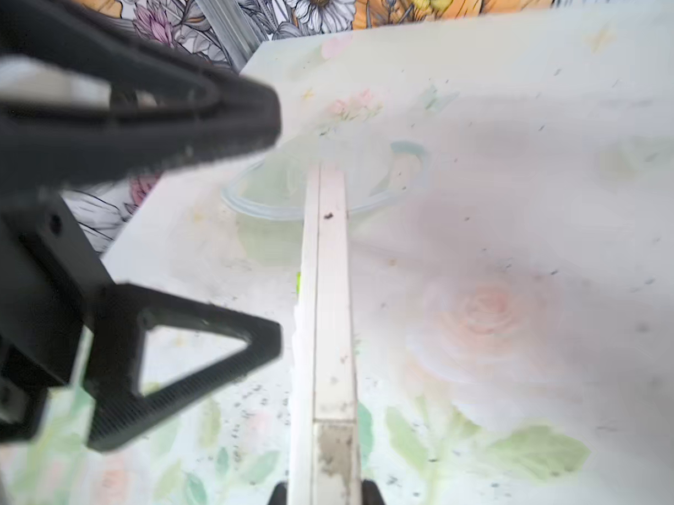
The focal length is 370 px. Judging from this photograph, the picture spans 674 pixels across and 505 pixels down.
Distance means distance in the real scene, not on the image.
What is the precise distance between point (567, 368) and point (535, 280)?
0.062m

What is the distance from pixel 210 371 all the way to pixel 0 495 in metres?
0.465

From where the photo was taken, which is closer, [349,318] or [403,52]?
[349,318]

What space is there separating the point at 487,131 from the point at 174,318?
321 millimetres

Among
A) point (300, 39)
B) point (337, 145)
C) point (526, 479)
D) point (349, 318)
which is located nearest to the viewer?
point (349, 318)

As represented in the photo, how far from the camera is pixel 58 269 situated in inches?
4.95

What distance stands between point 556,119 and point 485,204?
96 mm

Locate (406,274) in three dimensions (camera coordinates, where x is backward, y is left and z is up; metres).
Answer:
(-0.315, -0.058, -0.019)

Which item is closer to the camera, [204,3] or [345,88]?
[345,88]

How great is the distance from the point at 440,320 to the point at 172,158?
9.83 inches

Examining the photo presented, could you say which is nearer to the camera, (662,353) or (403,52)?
(662,353)

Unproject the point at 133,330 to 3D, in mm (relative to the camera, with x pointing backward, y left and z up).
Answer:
(-150, 86, -31)

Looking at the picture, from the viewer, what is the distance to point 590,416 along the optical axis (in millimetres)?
213

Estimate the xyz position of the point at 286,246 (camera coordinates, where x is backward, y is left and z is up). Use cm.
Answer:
(-39.6, 5.6, 0.4)

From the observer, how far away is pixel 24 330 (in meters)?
0.111

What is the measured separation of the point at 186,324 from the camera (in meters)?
0.158

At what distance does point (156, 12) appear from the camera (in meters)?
0.590

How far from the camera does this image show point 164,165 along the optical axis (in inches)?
2.58

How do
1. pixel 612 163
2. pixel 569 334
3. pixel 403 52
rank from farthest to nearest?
pixel 403 52
pixel 612 163
pixel 569 334

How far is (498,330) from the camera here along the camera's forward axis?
0.260 metres

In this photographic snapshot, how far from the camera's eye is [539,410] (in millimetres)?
225

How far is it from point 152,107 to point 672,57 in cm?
41.2

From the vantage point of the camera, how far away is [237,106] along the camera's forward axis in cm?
7.3
